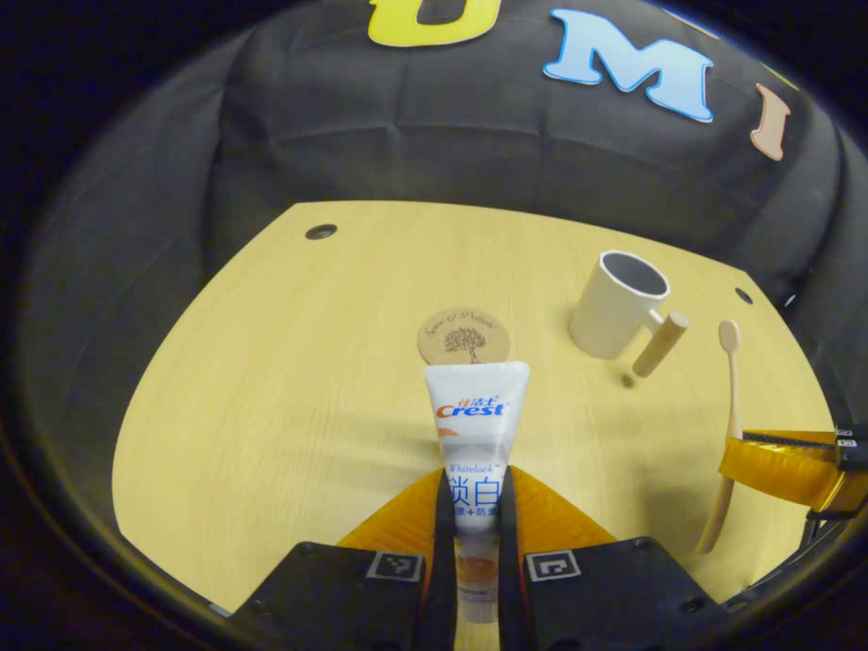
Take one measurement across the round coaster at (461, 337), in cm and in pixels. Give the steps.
Real size ≈ 9.8 cm
Edge pixels: (418, 335), (507, 335)
Size in the image = 507 - 418 = 89 px
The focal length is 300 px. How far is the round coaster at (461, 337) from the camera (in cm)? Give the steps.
Depth = focal length × real size / size in the image = 300 × 9.8 / 89 = 33.0 cm
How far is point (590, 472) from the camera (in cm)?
23.5
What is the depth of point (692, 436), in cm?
26.3
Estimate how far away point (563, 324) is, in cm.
36.5
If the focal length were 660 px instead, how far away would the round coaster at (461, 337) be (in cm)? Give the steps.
Depth = focal length × real size / size in the image = 660 × 9.8 / 89 = 72.7 cm
